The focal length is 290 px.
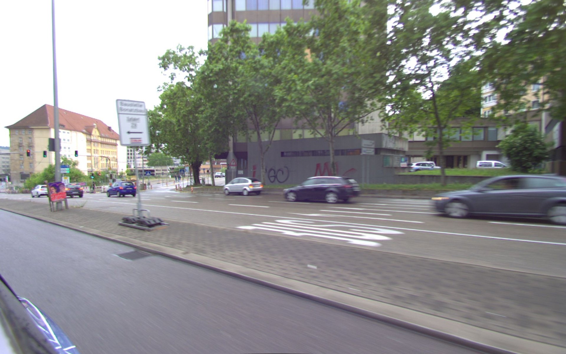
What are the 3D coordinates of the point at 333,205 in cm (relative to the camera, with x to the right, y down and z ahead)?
(285, 149, 1532)

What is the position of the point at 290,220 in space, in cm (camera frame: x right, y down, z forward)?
(40, 142, 976)

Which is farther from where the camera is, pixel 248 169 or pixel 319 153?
pixel 248 169

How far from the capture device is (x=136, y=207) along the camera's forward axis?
15.7 m

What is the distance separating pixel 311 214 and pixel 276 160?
23.8 m

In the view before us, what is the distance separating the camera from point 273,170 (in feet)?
116

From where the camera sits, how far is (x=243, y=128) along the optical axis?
33.0 m

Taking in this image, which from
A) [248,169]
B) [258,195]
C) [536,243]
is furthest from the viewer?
[248,169]

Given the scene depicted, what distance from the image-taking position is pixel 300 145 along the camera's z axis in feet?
107

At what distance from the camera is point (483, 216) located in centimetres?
933

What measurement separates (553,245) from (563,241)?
2.63ft

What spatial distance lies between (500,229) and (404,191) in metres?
12.2

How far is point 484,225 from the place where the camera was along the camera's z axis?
8288 mm

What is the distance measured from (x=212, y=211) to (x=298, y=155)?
2118 centimetres

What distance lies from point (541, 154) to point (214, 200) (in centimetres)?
2505

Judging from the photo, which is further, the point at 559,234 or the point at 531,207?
the point at 531,207

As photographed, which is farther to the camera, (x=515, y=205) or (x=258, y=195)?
(x=258, y=195)

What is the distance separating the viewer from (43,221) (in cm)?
1135

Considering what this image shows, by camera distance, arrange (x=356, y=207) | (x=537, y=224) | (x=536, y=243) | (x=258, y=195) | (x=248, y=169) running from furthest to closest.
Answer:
(x=248, y=169) > (x=258, y=195) > (x=356, y=207) > (x=537, y=224) > (x=536, y=243)

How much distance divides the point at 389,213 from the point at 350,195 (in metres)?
3.98

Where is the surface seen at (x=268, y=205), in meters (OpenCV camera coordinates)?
(-0.54, 1.52, 15.57)

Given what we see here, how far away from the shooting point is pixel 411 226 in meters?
7.97

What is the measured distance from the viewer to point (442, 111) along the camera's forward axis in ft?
64.9
